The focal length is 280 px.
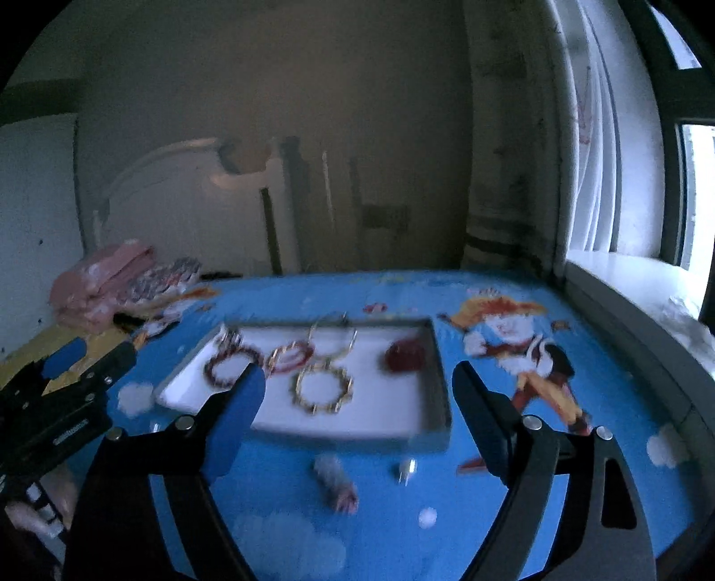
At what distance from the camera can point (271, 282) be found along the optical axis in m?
0.58

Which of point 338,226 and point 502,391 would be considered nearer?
point 502,391

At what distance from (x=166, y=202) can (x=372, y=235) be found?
39.47 inches

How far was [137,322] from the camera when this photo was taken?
69.5cm

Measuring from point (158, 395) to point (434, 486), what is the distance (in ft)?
0.91

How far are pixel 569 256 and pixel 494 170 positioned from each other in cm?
32.8

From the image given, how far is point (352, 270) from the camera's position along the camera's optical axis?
42.52 inches

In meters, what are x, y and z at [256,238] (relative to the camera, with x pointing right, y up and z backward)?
(-0.424, 0.231, -1.058)

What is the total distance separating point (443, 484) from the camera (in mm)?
163

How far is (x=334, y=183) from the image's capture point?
96.6 cm

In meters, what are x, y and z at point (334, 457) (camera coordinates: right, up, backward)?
(-0.020, -0.126, -0.187)

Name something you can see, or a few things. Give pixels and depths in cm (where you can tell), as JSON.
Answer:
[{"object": "bead bracelet", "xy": [228, 364]}, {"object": "gold chain bracelet", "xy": [322, 389]}, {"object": "tray", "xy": [440, 380], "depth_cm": 24.3}]

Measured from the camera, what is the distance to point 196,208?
1032mm

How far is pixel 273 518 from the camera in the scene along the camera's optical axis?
144mm

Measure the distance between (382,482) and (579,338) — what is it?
322mm

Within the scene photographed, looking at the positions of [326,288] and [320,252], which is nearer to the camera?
[326,288]

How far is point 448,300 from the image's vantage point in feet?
1.45

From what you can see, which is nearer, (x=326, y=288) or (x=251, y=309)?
(x=251, y=309)
